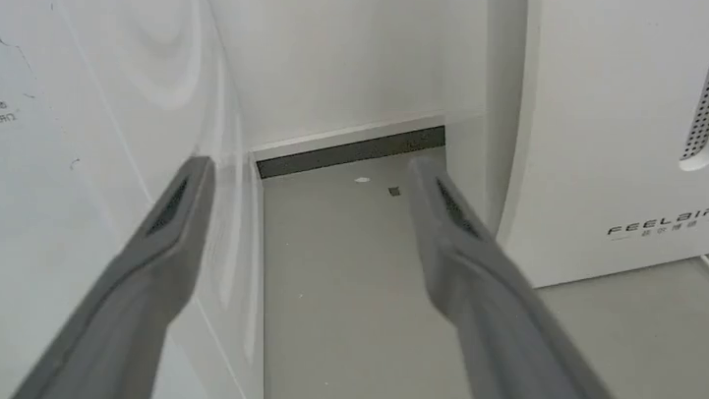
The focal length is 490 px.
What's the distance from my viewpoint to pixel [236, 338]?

It's 48.5 cm away.

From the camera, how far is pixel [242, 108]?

78.7 cm.

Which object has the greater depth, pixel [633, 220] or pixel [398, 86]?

pixel [398, 86]

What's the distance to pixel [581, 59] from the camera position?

41.1 cm.

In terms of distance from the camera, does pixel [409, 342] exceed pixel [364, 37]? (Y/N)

N

